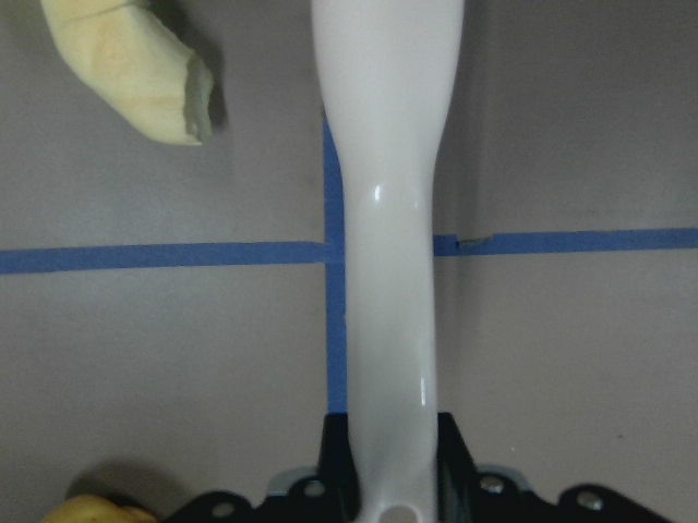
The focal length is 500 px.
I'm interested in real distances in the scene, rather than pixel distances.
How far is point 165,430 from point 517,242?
185 mm

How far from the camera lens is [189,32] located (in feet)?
0.61

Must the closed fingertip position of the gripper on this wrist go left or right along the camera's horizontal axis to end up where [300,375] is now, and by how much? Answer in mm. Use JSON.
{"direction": "left", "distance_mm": 36}

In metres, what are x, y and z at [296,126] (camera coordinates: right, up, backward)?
(-0.024, 0.052, -0.201)

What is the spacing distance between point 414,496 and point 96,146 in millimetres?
168

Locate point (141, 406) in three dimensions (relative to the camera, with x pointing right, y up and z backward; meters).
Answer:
(-0.098, -0.068, -0.230)

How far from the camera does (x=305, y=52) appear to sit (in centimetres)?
19.3

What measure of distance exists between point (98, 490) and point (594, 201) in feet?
0.88

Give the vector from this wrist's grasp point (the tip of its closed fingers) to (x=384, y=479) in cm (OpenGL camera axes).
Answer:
(-0.3, 0.3, 3.1)

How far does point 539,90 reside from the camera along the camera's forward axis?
20.9cm

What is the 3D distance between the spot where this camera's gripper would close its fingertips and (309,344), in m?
0.08

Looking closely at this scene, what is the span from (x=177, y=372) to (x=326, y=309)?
73 mm

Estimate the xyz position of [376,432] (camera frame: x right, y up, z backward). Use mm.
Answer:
(6, -45, -130)

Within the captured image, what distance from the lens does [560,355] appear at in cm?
25.0

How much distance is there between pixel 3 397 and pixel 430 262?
0.667ft

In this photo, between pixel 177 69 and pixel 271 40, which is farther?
pixel 271 40

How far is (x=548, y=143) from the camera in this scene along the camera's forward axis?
8.51 inches

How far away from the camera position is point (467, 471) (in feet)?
0.40

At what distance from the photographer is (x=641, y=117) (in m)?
0.22

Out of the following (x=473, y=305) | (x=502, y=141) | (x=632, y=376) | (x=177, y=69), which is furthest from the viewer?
(x=632, y=376)

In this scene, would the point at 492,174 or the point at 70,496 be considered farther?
the point at 70,496

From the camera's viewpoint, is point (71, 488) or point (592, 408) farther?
point (592, 408)

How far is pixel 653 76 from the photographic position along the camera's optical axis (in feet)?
0.70

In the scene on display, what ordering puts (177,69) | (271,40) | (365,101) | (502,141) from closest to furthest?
(365,101) < (177,69) < (271,40) < (502,141)

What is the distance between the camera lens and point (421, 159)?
12.8cm

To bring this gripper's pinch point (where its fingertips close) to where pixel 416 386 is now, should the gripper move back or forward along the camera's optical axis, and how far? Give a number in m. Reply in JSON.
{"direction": "back", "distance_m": 0.030}

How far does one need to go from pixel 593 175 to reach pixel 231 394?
191mm
